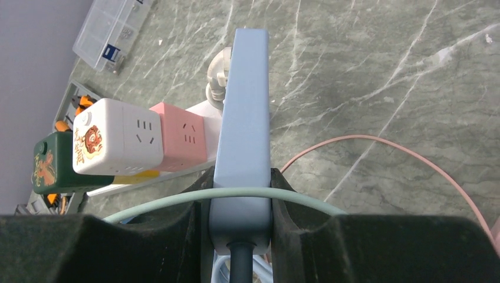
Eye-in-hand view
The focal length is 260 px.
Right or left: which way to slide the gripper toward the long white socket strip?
left
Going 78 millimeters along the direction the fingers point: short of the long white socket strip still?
yes
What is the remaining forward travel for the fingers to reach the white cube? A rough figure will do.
65 millimeters
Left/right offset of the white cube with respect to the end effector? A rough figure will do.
left 111 millimeters
